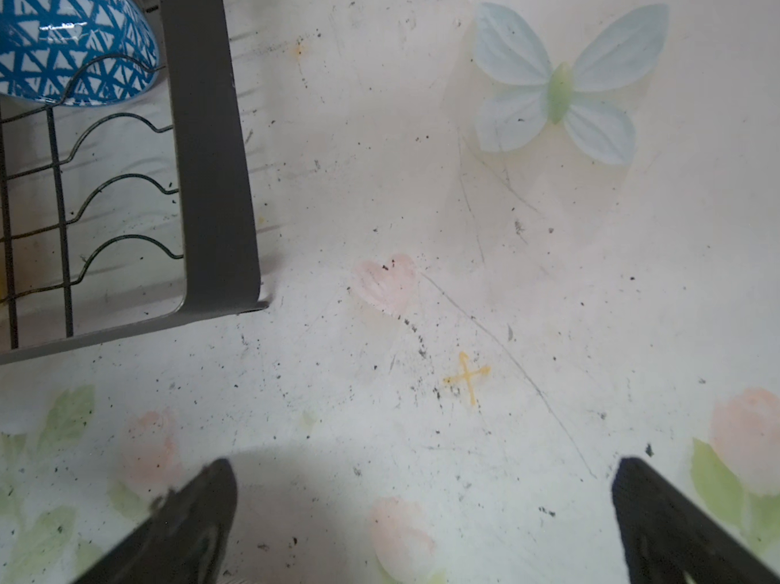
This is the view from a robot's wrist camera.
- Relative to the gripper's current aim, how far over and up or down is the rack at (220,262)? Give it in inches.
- 3.7 inches to the left; 0.2 inches up
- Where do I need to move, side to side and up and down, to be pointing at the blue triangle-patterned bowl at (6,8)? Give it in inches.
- 9.2 inches to the left; 4.3 inches up
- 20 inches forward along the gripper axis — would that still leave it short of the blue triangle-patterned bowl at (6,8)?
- no
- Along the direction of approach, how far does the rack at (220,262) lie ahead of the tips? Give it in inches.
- 3.9 inches
